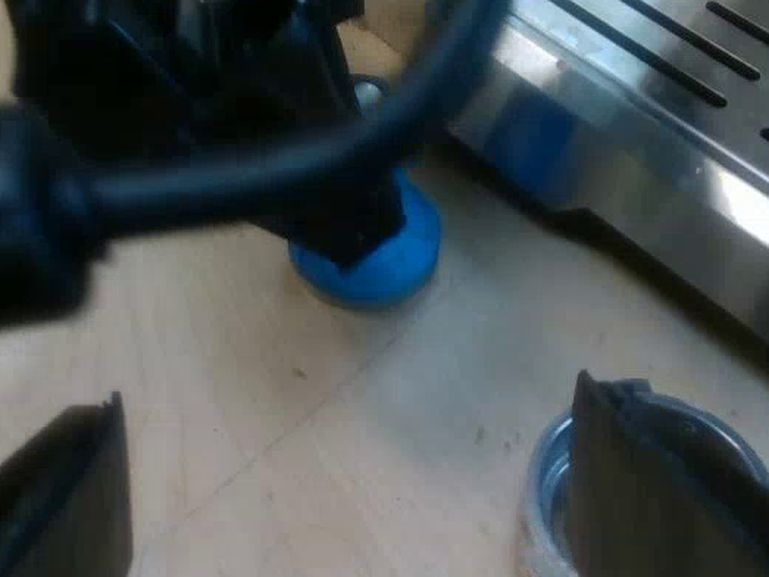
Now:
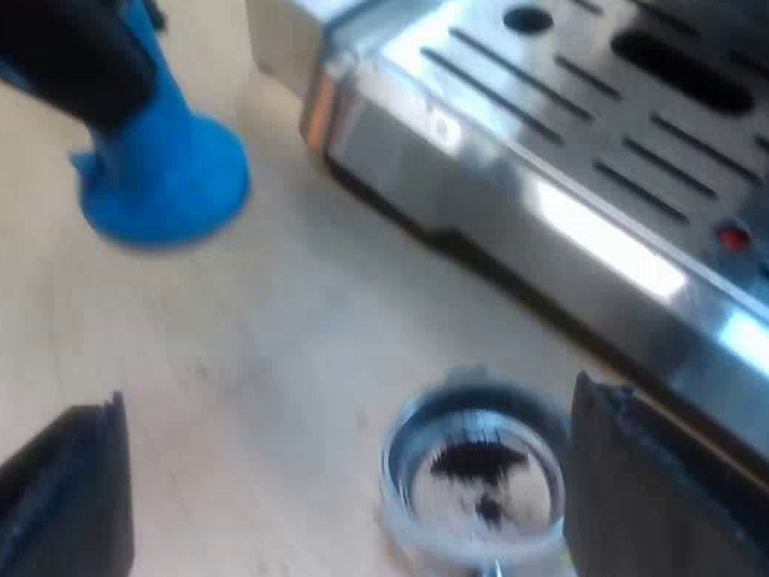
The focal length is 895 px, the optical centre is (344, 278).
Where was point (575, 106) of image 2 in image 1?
[734, 62]
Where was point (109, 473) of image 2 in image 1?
on the gripper
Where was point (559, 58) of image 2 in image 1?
[713, 4]
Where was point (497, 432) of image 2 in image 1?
hidden
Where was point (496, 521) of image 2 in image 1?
hidden
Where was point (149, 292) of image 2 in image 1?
[233, 270]
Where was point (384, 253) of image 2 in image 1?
[496, 231]
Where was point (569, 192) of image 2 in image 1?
[730, 165]
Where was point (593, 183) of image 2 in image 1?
[759, 154]
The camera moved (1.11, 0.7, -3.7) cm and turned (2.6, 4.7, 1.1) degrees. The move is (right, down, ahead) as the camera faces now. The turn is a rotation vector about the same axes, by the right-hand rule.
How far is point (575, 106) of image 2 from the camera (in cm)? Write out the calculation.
Same point in image 1: (734, 62)
Lens distortion: small
With the camera's turn undone = (734, 62) rotated by (-2.6, -4.7, -1.1) degrees = (643, 104)
Disparity in x = 643 - 575 = 68 px
Pixels from centre = 643 - 344 = 299 px
Depth = (focal length * move right - pixels from centre * move ahead) / disparity = (895 * 1.11 - 299 * (-3.7)) / 68 = (993.45 - (-1106.3)) / 68 = 2099.75 / 68 = 30.9 cm
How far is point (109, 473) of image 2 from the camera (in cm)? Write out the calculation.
Same point in image 1: it moves with the camera, so can't triangulate
Depth ≈ 10.8 cm
